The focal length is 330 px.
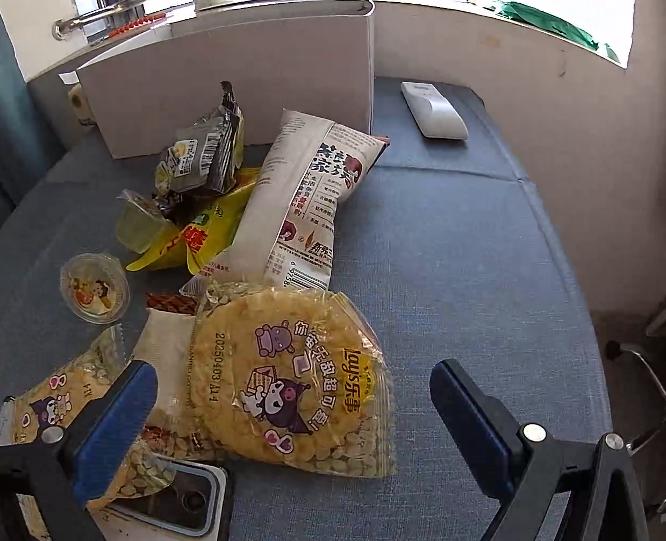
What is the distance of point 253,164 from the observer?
0.891 ft

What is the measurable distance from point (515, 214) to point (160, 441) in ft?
0.879

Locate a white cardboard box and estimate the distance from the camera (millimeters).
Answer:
(242, 75), 234 millimeters

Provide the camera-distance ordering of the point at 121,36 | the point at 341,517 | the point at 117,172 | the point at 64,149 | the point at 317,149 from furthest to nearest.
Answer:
the point at 64,149
the point at 121,36
the point at 117,172
the point at 317,149
the point at 341,517

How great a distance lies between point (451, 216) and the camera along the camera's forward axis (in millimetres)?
222

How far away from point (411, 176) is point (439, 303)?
0.120 meters

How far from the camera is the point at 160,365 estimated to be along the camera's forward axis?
135 millimetres

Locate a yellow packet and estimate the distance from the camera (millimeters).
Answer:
(200, 230), 175 millimeters

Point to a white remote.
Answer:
(433, 109)

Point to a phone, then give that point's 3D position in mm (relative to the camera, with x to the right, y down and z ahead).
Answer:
(178, 494), at (-61, 95, 104)

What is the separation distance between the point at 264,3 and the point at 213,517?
59.4 centimetres

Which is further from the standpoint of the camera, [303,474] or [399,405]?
[399,405]

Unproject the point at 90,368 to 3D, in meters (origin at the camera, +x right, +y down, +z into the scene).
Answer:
(-0.113, 0.047, 0.120)

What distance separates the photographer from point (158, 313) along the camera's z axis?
153mm

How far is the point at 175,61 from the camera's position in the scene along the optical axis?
218 mm

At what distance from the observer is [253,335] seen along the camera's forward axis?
0.420ft

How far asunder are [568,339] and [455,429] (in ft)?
0.411

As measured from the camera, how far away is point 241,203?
0.199 m

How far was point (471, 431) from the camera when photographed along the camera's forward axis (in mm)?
79

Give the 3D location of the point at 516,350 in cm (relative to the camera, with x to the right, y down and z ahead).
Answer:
(10.1, 4.3, 15.7)

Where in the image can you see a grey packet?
(203, 155)

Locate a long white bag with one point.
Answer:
(308, 197)

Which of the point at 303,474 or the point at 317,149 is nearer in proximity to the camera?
the point at 303,474
